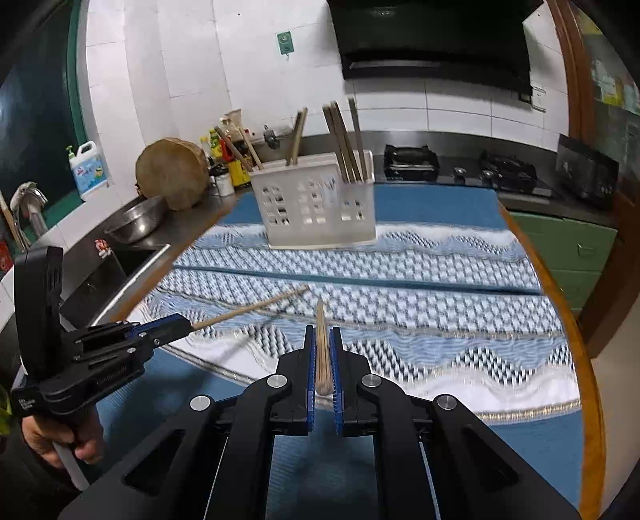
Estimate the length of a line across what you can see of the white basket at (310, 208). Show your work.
Physical size ≈ 15.9 cm
Edges: (310, 155), (318, 248)
Size in the image = √((318 - 310)² + (248 - 155)²) = 93 px
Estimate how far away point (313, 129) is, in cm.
107.1
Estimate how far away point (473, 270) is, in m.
0.304
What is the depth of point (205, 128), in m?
0.913
